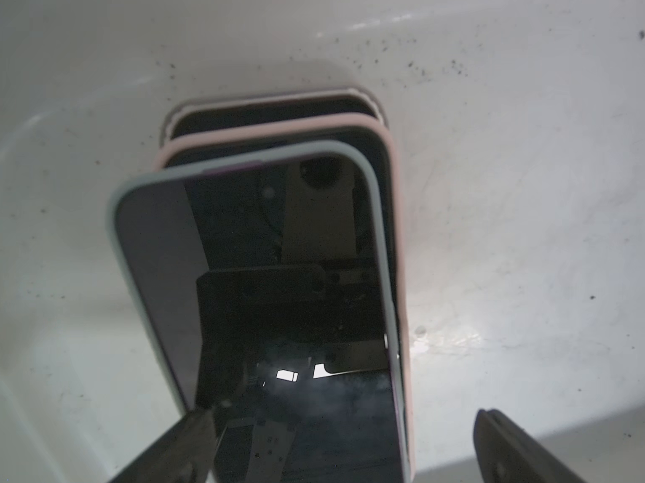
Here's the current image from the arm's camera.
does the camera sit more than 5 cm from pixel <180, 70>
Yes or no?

yes

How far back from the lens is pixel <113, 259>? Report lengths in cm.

10.7 cm

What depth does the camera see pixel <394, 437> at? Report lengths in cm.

10.4 cm

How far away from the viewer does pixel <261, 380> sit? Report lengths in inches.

3.8 in

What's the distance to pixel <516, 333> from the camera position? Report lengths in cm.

12.9 cm

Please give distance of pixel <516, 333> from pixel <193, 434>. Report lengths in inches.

5.5 in

